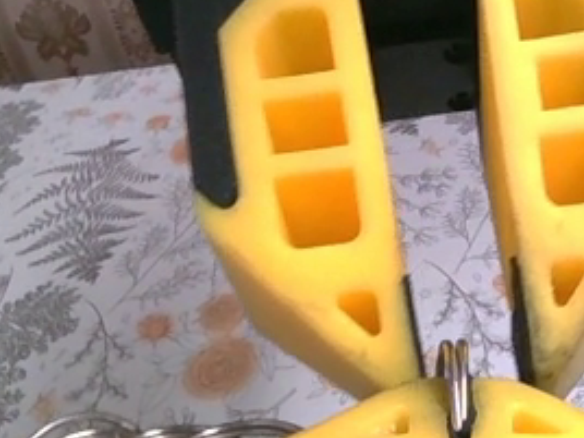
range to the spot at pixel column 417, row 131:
597 mm
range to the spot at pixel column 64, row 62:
833 mm
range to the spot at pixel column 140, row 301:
528 mm
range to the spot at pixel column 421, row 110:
173 mm
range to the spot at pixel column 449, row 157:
566 mm
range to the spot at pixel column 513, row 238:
112 mm
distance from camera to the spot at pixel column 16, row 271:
578 mm
